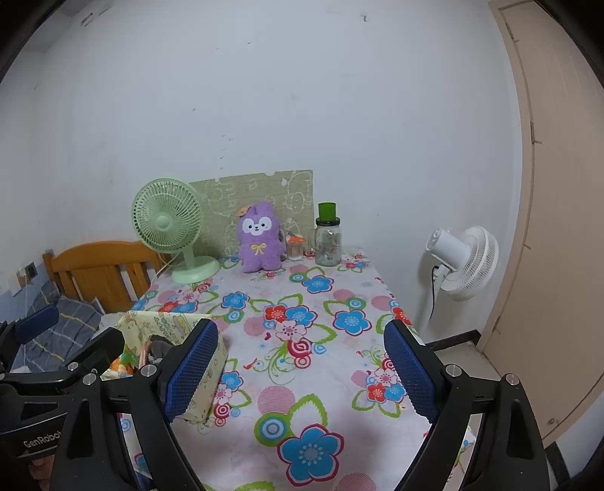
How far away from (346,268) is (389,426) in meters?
0.495

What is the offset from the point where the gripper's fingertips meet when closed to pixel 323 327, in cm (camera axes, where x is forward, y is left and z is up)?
(33.2, -4.7, -10.4)

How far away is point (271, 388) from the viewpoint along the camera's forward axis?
1.075 feet

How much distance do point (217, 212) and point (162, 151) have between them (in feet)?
1.030

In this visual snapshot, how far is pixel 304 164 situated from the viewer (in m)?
0.723

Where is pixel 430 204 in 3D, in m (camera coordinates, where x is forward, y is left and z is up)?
(0.791, -0.510, 0.213)

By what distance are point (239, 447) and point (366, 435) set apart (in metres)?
0.173

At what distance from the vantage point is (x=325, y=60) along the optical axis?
22.26 inches

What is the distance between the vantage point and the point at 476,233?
2.163 feet

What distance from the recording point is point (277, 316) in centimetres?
50.4

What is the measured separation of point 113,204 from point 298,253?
2.576 feet

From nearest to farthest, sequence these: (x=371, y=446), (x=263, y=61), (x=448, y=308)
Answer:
(x=371, y=446), (x=263, y=61), (x=448, y=308)

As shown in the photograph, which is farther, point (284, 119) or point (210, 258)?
point (210, 258)

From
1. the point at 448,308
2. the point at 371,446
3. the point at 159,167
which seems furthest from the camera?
the point at 448,308

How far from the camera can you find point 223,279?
674 mm

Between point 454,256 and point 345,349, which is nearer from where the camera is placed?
point 345,349

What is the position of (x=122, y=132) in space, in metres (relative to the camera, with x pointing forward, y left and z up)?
(0.594, 0.680, 0.486)

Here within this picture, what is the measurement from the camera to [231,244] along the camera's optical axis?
81.9 cm

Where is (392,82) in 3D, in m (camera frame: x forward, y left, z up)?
(0.599, -0.326, 0.622)

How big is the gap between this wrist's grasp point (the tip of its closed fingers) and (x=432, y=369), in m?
0.077

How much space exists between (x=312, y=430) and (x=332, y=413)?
40 millimetres

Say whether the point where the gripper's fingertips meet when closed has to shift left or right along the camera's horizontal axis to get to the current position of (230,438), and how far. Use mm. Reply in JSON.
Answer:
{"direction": "left", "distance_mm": 98}

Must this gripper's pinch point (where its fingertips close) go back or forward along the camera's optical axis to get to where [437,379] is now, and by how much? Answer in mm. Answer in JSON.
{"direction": "back", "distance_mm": 64}

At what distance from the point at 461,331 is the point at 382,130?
3.952 ft

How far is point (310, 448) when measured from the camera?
0.752ft

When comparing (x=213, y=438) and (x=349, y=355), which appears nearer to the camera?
(x=213, y=438)

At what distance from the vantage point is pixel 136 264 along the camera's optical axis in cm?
78.6
